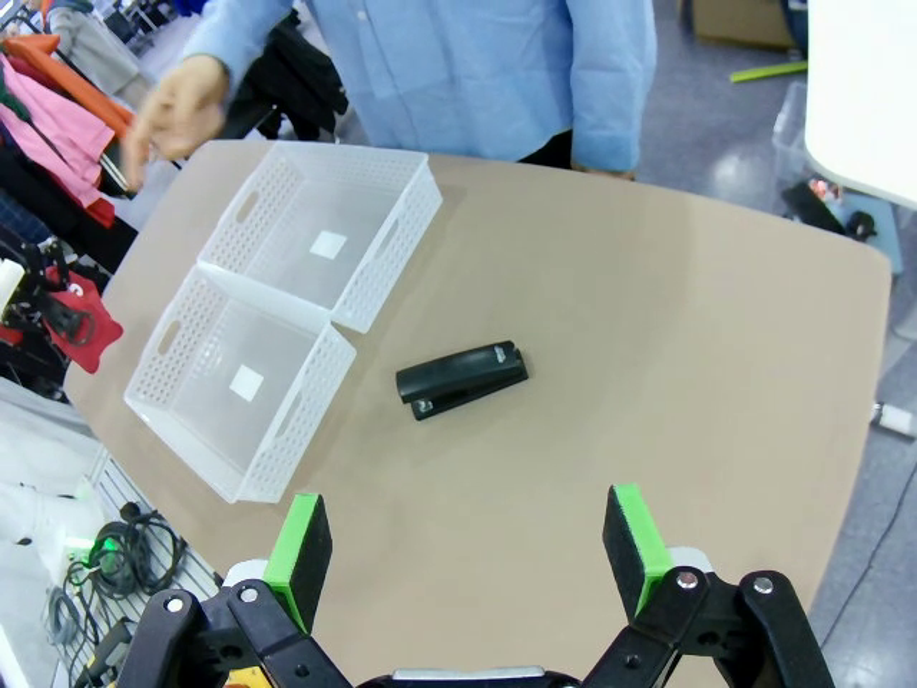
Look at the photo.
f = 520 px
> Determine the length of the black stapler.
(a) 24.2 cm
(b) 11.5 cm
b
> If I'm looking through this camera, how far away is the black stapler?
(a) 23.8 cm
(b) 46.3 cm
b
